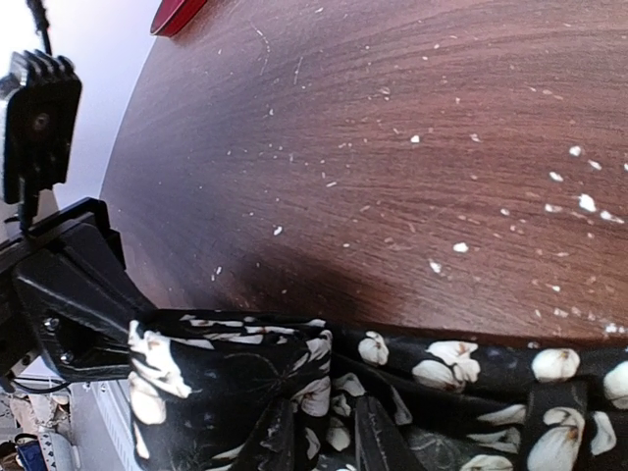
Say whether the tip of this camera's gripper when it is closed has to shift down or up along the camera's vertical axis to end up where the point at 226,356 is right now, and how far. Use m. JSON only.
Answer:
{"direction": "up", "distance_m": 0.023}

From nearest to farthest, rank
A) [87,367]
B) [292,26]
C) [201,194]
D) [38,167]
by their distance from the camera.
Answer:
[38,167]
[87,367]
[292,26]
[201,194]

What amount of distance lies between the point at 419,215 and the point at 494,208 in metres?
0.025

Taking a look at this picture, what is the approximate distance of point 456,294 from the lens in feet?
0.300

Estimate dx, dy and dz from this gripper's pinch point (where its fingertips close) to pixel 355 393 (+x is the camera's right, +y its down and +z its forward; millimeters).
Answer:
(11, -3, 8)

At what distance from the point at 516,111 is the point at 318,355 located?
0.097 meters

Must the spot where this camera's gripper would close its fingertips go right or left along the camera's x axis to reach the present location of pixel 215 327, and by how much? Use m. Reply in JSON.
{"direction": "left", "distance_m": 0.032}

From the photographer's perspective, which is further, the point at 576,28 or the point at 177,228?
the point at 177,228

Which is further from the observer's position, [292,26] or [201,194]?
[201,194]

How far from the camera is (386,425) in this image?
73mm

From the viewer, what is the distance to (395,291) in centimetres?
10.5

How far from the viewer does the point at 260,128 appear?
0.580 ft

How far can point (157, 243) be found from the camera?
9.83 inches

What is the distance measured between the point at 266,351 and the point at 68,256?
0.325ft

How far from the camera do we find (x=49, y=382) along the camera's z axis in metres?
0.494

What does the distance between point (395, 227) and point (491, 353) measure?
5.2 cm

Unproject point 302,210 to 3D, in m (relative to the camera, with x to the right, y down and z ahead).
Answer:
(-0.007, -0.010, 0.142)

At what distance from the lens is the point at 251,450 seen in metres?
0.063

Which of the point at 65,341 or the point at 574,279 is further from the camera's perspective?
the point at 65,341

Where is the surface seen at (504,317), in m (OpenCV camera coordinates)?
(0.052, 0.023, 0.080)

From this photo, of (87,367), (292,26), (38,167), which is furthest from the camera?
(292,26)

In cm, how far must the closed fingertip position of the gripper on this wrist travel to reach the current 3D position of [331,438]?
1.9

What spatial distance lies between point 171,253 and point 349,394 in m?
0.177

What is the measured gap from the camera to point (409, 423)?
86 mm

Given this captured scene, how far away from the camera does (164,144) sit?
28.8 centimetres

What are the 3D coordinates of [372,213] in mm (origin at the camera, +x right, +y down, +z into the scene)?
(19, -7, 117)

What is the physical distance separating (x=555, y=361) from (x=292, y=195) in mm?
120
